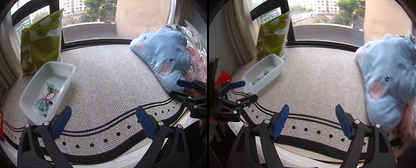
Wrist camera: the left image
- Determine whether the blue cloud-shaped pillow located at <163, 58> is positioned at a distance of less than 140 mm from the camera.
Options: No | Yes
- No
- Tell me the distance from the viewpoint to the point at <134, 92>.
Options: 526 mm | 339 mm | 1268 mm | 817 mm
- 339 mm
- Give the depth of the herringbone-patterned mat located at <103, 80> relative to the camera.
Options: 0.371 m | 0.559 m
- 0.371 m
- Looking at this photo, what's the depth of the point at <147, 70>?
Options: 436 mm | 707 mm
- 436 mm
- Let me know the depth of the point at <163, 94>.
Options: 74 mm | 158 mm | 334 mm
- 334 mm
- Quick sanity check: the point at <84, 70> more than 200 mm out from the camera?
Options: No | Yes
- Yes
